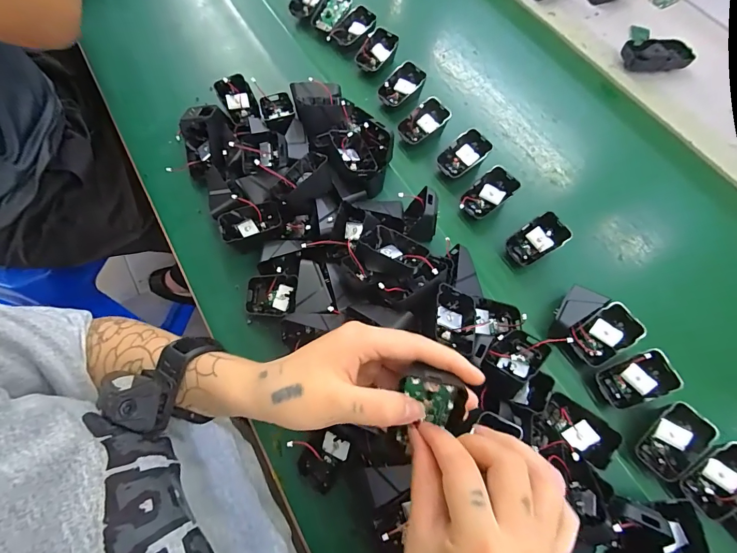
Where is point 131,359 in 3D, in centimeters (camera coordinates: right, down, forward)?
(-19.0, 6.6, 30.2)

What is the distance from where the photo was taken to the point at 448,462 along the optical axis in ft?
0.670

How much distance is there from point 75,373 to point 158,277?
0.730 metres

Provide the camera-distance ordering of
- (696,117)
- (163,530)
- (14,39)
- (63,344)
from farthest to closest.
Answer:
(696,117)
(14,39)
(63,344)
(163,530)

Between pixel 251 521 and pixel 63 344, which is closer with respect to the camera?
pixel 63 344

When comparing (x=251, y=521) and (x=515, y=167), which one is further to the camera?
(x=515, y=167)

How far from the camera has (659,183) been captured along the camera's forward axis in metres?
0.568

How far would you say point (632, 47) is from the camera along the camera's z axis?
0.603 meters

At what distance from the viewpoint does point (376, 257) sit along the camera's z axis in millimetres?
408

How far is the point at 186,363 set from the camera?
280 mm

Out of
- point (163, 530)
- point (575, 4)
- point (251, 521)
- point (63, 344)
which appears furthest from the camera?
point (575, 4)

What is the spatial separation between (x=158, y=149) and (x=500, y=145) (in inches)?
19.20

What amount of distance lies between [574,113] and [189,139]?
0.566 metres

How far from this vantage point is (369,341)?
0.783 feet

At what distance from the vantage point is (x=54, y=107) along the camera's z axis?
56.0 cm

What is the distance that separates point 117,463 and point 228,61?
60.9 centimetres

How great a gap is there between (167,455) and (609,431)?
0.376 meters

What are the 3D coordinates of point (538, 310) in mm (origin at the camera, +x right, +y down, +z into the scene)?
(202, 40, 449)

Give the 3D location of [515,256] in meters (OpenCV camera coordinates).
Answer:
(0.181, -0.024, 0.463)

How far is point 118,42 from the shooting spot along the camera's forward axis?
63.7cm

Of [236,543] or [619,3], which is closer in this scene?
[236,543]

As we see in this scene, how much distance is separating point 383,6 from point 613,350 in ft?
3.145

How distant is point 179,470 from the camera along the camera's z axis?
270 millimetres
